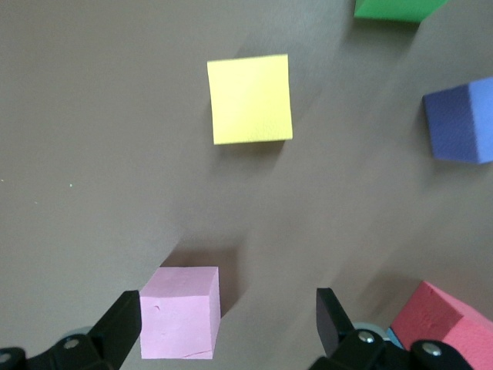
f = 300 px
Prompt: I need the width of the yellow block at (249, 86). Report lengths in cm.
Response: about 6 cm

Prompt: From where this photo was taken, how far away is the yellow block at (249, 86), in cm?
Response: about 22 cm

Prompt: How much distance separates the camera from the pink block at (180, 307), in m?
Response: about 0.25 m

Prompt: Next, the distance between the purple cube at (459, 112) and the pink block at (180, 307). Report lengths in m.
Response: about 0.27 m

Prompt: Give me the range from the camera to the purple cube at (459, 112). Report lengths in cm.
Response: about 23 cm

